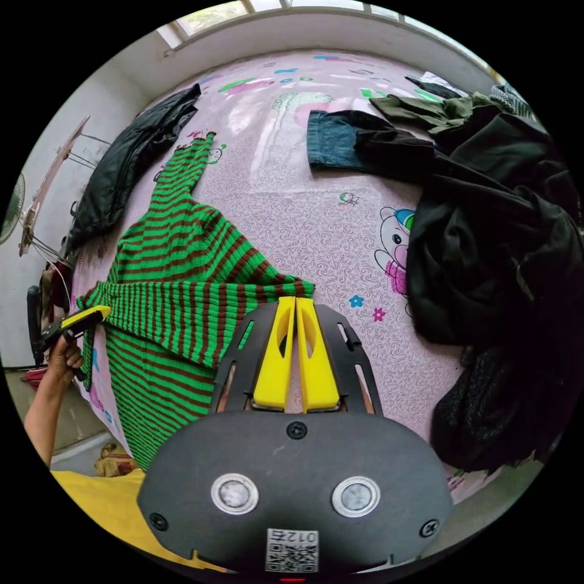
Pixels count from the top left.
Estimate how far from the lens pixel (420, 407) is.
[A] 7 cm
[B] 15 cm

[B] 15 cm

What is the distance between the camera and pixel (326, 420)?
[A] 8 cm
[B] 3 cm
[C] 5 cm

[C] 5 cm

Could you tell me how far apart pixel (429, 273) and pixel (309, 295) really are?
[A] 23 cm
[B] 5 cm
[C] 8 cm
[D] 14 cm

[D] 14 cm

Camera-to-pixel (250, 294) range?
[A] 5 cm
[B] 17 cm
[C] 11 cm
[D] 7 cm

[B] 17 cm

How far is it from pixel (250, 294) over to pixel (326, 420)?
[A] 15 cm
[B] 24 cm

[A] 15 cm

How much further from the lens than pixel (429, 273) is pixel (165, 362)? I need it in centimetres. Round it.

5 cm

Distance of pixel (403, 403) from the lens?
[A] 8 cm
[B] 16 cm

[B] 16 cm

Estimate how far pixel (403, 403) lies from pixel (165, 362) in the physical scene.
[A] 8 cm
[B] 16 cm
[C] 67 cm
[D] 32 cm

[D] 32 cm

